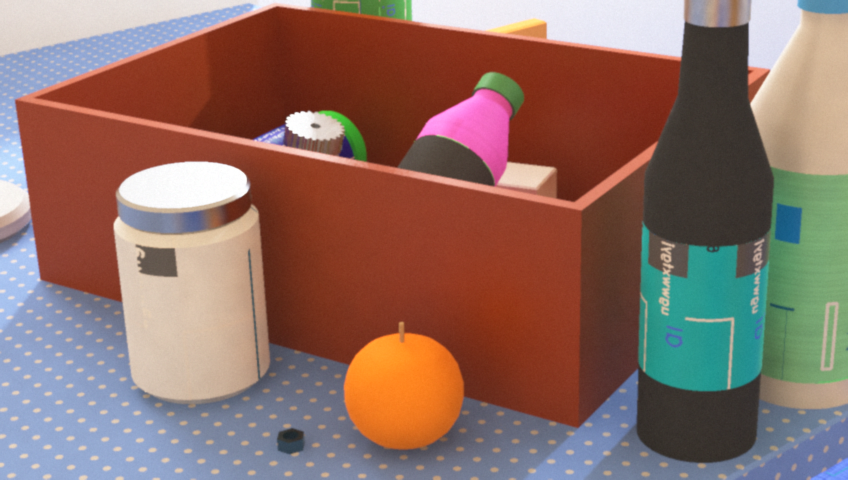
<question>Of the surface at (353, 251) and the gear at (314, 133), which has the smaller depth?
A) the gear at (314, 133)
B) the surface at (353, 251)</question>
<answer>B</answer>
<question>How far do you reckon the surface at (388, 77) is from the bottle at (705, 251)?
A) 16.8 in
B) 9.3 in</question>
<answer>A</answer>
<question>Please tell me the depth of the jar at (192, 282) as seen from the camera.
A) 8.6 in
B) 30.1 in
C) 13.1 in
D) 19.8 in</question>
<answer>B</answer>
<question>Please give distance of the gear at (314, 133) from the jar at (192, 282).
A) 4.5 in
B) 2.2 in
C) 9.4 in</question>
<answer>C</answer>
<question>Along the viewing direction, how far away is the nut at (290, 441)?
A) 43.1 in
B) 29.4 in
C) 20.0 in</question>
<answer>B</answer>
